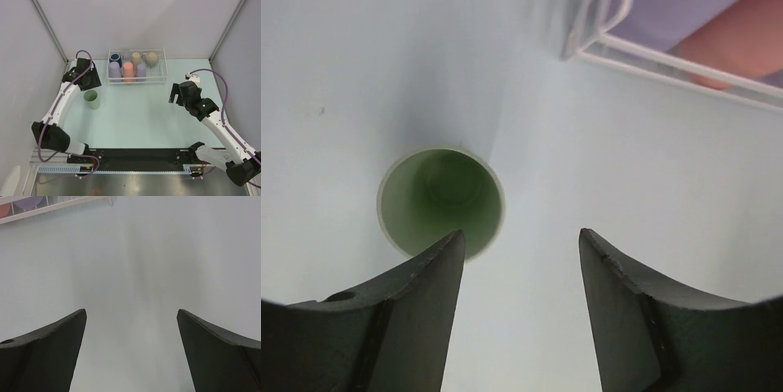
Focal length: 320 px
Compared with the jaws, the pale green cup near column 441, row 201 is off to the left.
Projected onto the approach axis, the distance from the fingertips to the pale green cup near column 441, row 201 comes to one hundred thirty-five millimetres.
